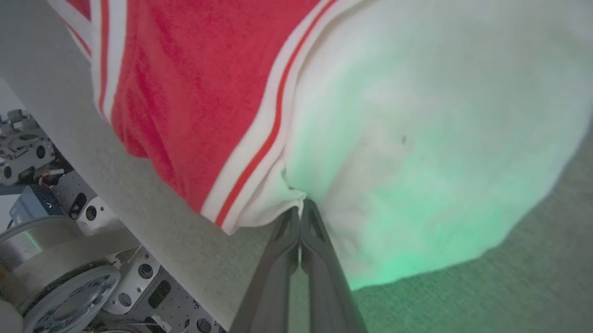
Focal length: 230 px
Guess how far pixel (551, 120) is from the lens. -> The camera is 70 mm from pixel (551, 120).
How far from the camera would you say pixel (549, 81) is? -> It's roughly 68 mm from the lens.
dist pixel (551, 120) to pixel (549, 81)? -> Around 13 mm, point to point.
